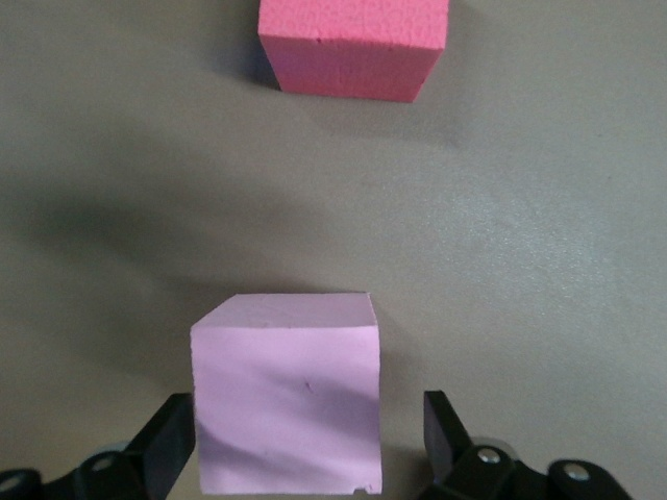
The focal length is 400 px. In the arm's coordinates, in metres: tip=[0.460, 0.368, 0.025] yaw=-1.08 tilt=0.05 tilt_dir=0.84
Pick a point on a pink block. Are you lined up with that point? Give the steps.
Pink block: pixel (286, 365)
Where the gripper would land: (309, 398)
Error right in the image ≈ -0.004 m
Error up in the image ≈ 0.026 m
Image right, in the arm's axes = (cos(yaw), sin(yaw)) = (cos(-1.08), sin(-1.08)) = (0.471, -0.882)
Image up, in the arm's axes = (-sin(yaw), cos(yaw)) = (0.882, 0.471)
Move = error right · image right + error up · image up = -0.004 · (0.471, -0.882) + 0.026 · (0.882, 0.471) = (0.021, 0.016) m
Goal = tip + move = (0.460, 0.368) + (0.021, 0.016) = (0.481, 0.384) m
Length of the move = √(0.021² + 0.016²) = 0.026 m
Lined up (within 0.02 m)? 0.026 ≥ 0.02, so no
